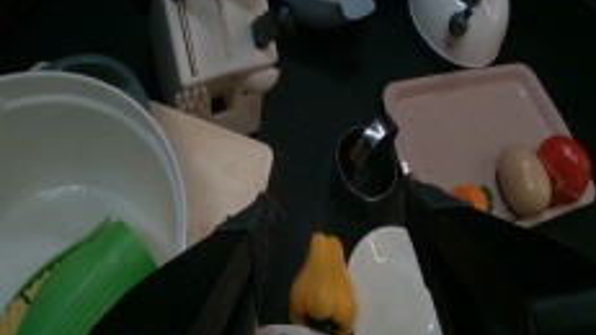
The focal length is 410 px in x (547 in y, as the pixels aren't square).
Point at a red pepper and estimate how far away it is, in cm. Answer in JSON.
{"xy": [563, 166], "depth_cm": 37.6}
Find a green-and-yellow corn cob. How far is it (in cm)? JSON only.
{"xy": [73, 300], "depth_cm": 15.4}
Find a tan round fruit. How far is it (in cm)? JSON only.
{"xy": [525, 181], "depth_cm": 37.4}
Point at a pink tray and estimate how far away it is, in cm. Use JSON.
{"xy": [452, 106], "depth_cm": 44.3}
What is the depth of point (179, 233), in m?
0.154
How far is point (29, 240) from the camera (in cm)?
19.7
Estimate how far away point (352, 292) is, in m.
0.290
